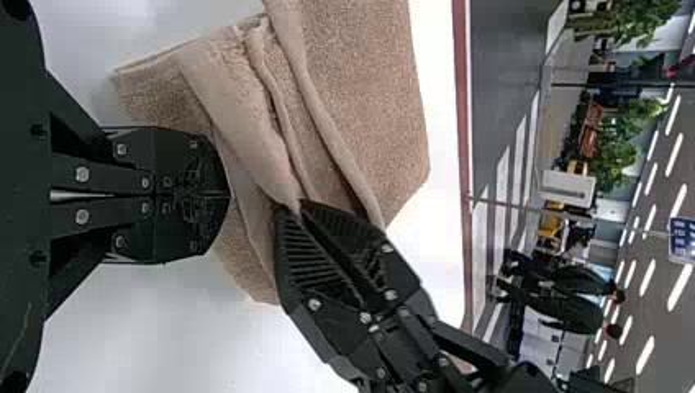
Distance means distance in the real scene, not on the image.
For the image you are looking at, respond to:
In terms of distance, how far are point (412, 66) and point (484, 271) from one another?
491.1 cm

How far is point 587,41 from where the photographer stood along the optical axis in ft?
24.580

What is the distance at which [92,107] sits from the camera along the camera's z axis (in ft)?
0.514

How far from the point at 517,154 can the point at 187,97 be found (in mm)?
5588

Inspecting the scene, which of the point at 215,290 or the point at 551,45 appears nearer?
the point at 215,290

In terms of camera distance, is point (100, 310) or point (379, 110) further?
point (379, 110)

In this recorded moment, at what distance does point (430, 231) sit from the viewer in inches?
20.95

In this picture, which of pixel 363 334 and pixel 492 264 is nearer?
pixel 363 334

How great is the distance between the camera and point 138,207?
4.98 inches

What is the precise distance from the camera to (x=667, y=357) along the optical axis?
5696mm

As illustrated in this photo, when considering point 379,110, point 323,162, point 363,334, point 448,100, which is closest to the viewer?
point 363,334

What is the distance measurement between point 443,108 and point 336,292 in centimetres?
38.0

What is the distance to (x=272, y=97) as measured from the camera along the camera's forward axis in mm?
192

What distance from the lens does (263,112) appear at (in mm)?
187

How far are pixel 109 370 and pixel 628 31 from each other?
9.476 m

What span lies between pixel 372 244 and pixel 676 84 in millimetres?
7021

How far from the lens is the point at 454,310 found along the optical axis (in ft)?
2.396

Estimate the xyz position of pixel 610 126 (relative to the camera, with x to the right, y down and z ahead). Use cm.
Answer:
(693.1, -180.1, 926.9)

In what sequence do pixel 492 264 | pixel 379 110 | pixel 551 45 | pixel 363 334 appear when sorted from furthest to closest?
pixel 551 45 → pixel 492 264 → pixel 379 110 → pixel 363 334

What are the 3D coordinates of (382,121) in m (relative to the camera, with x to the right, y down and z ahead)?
(0.026, -0.055, 0.268)

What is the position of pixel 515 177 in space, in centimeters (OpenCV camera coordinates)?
(248.4, -25.8, 524.0)

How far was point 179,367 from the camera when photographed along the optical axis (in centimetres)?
21.9

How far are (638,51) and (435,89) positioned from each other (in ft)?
30.954
